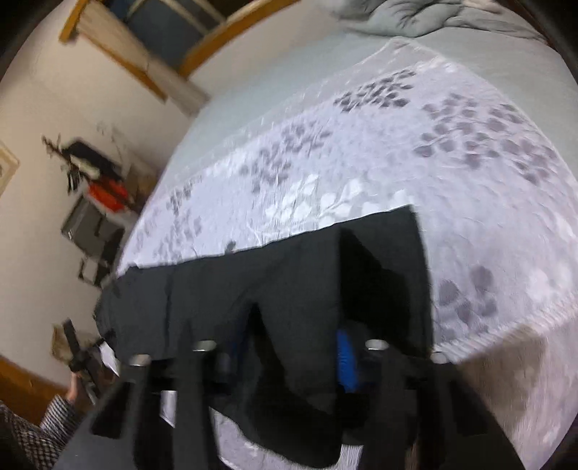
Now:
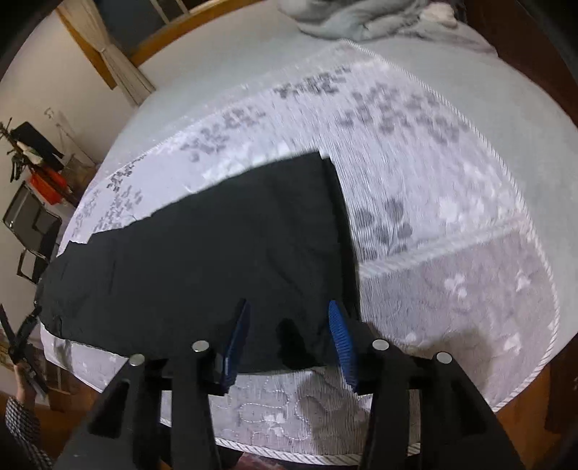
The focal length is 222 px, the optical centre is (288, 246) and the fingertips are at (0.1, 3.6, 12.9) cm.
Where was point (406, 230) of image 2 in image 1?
[491, 307]
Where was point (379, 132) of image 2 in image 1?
[463, 165]
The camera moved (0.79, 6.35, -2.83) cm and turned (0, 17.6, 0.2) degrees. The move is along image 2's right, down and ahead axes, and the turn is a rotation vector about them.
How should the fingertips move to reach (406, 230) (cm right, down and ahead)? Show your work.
Same point in image 1: (491, 307)
Lens distortion: too large to triangulate
Depth by eye ≈ 18.4 cm
Right of the camera ≈ 10.9 cm
Down from the camera ≈ -1.5 cm
From the fingertips = (right, down, depth) - fingertips = (10.9, -1.5, 18.4) - (0.1, 3.6, 12.9) = (10.8, -5.1, 5.5) cm
Is that point where the fingertips would close? no
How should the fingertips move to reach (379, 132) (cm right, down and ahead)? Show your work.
Same point in image 1: (463, 165)
Lens distortion: too large to triangulate
Depth by eye ≈ 24.5 cm
Right of the camera ≈ 11.8 cm
Down from the camera ≈ -15.0 cm
From the fingertips = (right, down, depth) - fingertips = (11.8, -15.0, 24.5) - (0.1, 3.6, 12.9) = (11.7, -18.6, 11.6) cm
Is that point where the fingertips would close? no
